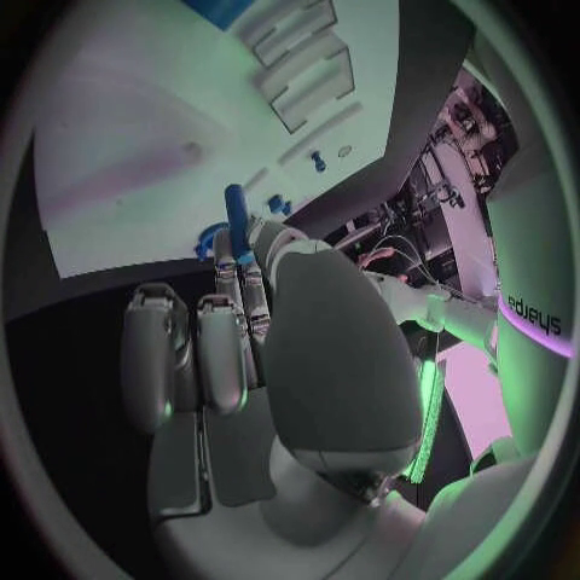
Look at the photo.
The distance of the surface at (283,174) from the surface at (207,161) is about 0.105 m.
Comparing how far the surface at (409,300) and the surface at (221,158) are from the camera, the nearer is the surface at (221,158).
Compared with the surface at (207,161), the surface at (410,215) is farther from the lens by 0.435 m.
As the crow flies, the surface at (410,215) to the surface at (389,150) is 0.472 m.
The camera's distance to the surface at (334,203) is greater than its distance to the surface at (389,150) by 0.165 m.
The depth of the surface at (283,174) is 0.200 m.
From the surface at (221,158) to the surface at (334,203) it is 0.336 m.
